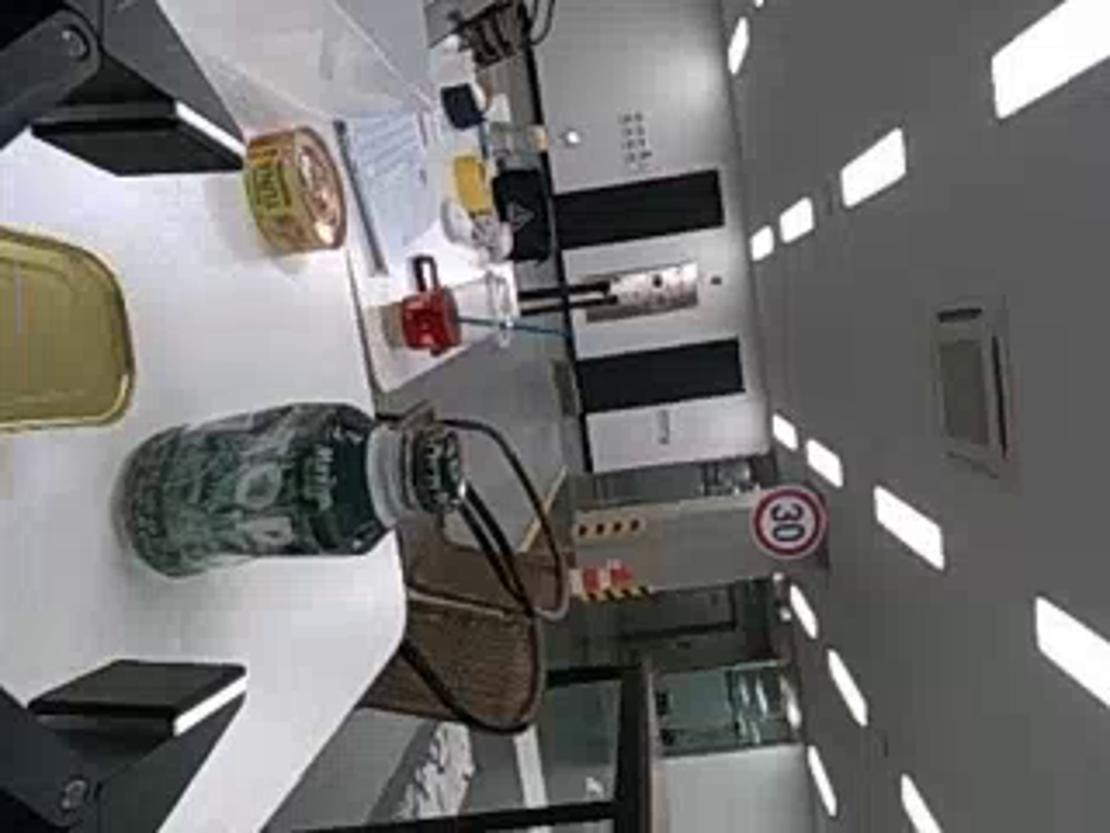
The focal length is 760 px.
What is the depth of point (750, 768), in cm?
892.6
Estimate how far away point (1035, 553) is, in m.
3.49
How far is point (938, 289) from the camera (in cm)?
416.9
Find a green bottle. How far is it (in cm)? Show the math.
Location: (289, 480)
Edge pixels: (119, 505), (460, 463)
Apparent size = √((460 - 119)² + (505 - 463)²) = 344 px
Physical size ≈ 13.7 cm
Depth = focal length × physical size / apparent size = 760 × 13.7 / 344 = 30.3 cm
